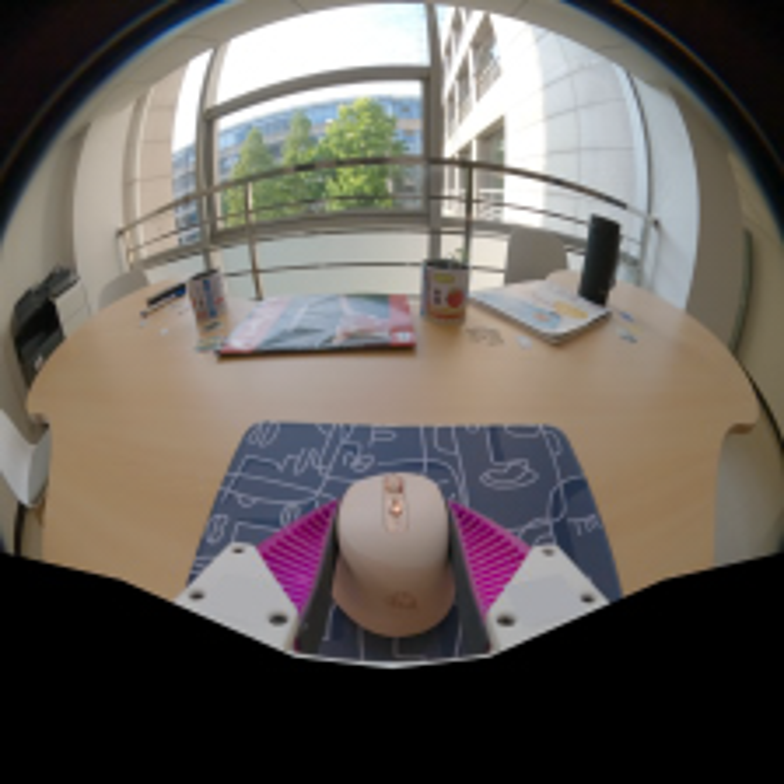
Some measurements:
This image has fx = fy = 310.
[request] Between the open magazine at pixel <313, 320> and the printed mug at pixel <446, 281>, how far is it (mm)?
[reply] 210 millimeters
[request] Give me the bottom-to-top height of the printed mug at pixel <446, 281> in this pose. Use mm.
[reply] 85 millimeters
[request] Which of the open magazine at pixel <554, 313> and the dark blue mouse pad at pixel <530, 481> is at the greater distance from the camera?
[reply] The open magazine
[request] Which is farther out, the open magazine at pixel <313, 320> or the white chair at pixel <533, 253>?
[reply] The white chair
